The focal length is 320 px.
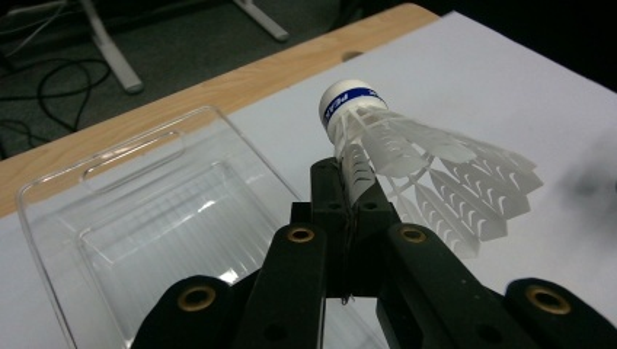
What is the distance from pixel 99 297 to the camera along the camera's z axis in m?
0.251

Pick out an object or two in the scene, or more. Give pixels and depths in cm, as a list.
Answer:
- tray [93, 218]: 29.0 cm

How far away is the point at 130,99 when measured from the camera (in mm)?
1310

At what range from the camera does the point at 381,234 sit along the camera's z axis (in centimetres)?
8.0

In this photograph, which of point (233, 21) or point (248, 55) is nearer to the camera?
point (248, 55)

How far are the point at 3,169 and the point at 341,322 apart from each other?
1.250 feet

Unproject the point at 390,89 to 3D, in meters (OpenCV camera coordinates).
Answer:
(0.114, -0.119, 0.439)

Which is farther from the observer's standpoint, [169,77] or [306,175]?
[169,77]

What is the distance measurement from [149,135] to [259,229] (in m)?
0.171

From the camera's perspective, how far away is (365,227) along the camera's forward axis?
0.264 feet

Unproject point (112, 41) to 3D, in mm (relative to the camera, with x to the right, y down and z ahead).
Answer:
(-902, -615, 1442)

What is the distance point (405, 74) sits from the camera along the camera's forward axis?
461 millimetres

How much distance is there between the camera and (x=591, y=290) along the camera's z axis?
288 mm

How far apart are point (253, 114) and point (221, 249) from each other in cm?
17.6

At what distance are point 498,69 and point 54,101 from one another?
60.86 inches

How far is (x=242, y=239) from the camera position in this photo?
29.0cm

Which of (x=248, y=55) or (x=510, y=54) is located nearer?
(x=510, y=54)

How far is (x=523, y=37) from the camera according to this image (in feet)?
2.054
